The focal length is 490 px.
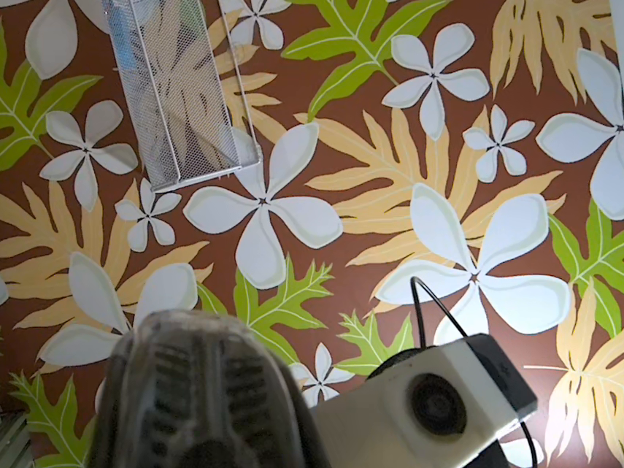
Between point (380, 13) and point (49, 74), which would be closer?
point (49, 74)

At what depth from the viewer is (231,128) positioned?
2.259 feet

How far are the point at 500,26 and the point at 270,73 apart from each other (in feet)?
1.068

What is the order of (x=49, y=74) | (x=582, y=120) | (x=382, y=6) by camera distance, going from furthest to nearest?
1. (x=582, y=120)
2. (x=382, y=6)
3. (x=49, y=74)

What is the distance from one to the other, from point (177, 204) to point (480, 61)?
466 millimetres

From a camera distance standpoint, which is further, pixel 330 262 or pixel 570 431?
pixel 570 431

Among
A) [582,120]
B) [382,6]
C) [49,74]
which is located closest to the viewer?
[49,74]

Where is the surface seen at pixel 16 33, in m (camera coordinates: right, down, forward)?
(-0.426, -0.273, 0.626)

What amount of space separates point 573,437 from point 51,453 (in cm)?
77.0

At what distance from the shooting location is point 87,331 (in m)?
0.681

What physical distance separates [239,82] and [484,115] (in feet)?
1.143

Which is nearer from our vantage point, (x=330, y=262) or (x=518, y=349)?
(x=330, y=262)

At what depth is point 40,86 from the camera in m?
0.639

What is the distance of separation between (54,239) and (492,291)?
0.639 metres

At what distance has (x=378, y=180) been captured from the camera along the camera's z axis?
73.5 centimetres

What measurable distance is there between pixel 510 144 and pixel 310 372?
415mm

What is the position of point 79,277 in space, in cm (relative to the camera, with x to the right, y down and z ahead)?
(-34.4, 6.2, 67.2)

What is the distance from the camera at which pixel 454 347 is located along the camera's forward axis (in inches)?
7.60

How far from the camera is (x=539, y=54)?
0.769 m

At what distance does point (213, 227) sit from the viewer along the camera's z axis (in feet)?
2.289

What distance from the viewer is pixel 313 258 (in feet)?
2.383

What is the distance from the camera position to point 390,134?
73.3 centimetres

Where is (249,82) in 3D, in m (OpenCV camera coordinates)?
(-0.093, -0.201, 0.690)
